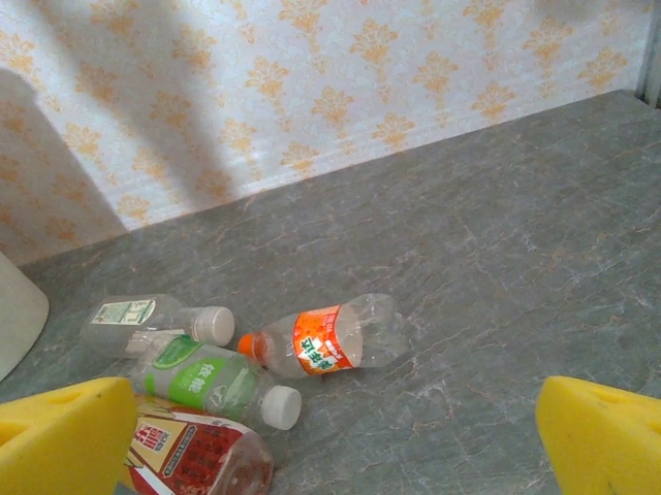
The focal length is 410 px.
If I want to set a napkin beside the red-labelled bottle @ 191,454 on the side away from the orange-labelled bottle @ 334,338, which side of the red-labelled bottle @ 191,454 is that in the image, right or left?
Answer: left
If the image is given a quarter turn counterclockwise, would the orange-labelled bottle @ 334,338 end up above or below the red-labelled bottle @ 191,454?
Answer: above
